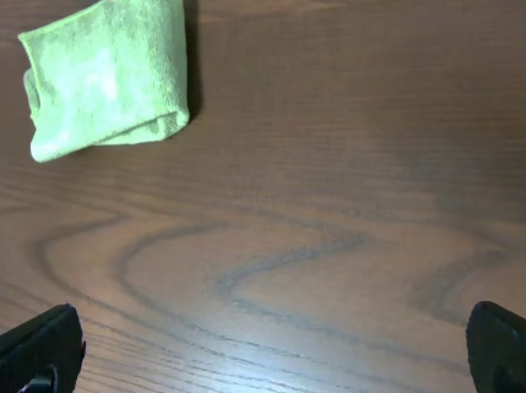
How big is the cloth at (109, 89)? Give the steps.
True span ≈ 11.8 cm
Opposite edges: (94, 6), (119, 143)
Span in pixels = √((119 - 94)² + (143 - 6)²) = 139 px
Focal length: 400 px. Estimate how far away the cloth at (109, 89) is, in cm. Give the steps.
Distance from the camera = focal length × true span / span in pixels = 400 × 11.8 / 139 = 34.0 cm
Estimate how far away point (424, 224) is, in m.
0.25
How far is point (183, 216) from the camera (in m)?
0.32
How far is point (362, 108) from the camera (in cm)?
28.6
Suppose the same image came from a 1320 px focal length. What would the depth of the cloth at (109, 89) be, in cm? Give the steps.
Distance from the camera = focal length × true span / span in pixels = 1320 × 11.8 / 139 = 112.1 cm
